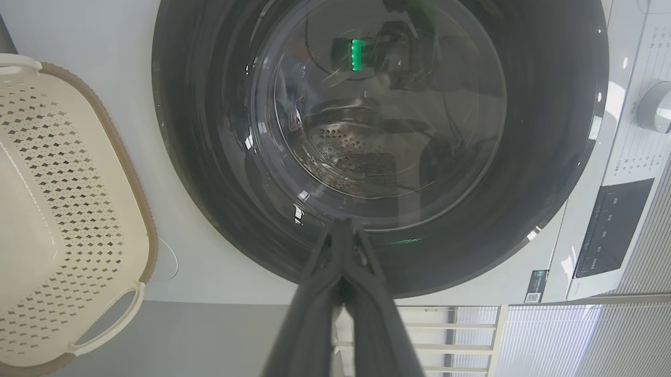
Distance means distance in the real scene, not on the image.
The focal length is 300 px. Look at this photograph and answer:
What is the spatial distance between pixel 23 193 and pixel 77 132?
0.125 meters

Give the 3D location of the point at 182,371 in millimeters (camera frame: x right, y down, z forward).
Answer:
(-355, 427, 699)

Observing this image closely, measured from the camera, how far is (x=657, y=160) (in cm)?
34.4

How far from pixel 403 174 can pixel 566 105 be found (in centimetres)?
19.0

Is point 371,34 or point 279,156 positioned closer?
point 371,34

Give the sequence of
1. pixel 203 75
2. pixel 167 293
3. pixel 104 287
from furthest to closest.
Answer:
pixel 167 293 → pixel 104 287 → pixel 203 75

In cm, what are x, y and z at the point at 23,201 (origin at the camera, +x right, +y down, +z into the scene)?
(-42.4, 1.7, 41.2)

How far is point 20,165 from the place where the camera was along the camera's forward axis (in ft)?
1.332

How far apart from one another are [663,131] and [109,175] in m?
0.695

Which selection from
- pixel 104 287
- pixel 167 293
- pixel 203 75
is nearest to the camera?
pixel 203 75

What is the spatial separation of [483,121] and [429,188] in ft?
0.339

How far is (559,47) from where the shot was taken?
282 millimetres

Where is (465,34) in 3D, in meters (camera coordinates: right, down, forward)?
(0.139, -0.165, 0.313)

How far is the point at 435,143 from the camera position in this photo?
1.200 ft

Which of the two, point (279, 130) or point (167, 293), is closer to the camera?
point (279, 130)

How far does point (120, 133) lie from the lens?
413 mm

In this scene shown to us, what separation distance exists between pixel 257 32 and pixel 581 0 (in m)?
0.320

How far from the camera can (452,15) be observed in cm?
30.8

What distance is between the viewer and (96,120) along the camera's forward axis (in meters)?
0.385

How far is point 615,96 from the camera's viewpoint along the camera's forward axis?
1.029 ft

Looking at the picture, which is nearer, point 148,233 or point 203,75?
point 203,75

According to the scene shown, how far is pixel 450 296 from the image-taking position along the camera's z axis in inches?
18.19

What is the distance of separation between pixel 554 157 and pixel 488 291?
23.1 centimetres
